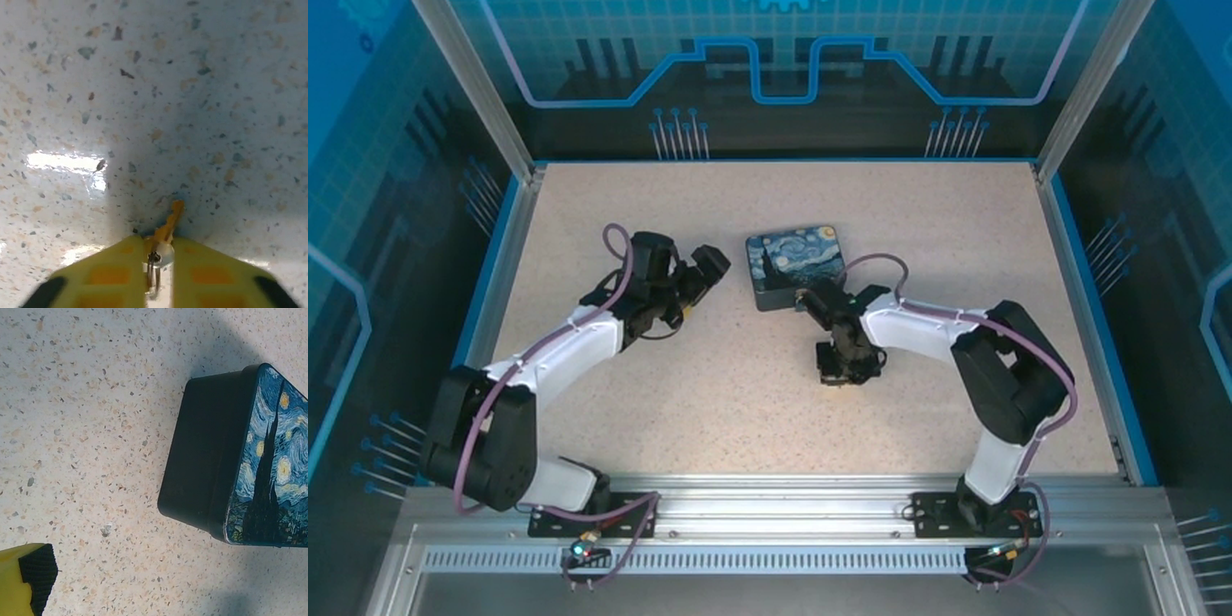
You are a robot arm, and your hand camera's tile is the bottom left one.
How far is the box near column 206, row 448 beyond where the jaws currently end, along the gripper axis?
About 12.2 cm along the axis.

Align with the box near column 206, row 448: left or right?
The box near column 206, row 448? right.

